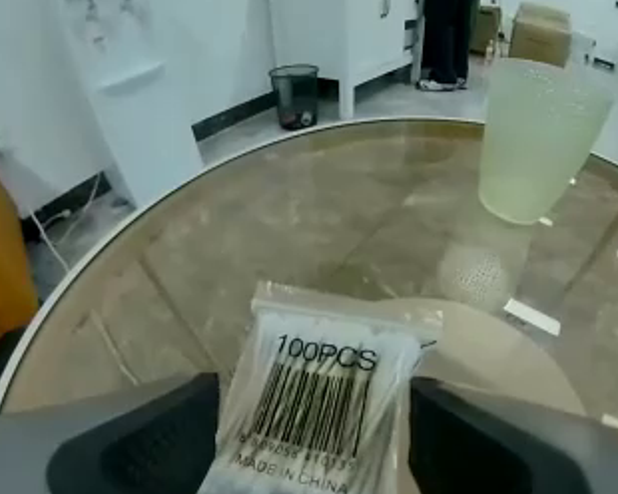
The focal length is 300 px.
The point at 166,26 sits 99 cm from the camera.
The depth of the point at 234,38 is 125 cm.
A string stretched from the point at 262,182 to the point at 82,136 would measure 111 cm.
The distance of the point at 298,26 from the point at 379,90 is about 73 cm.
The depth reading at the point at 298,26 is 126 cm.
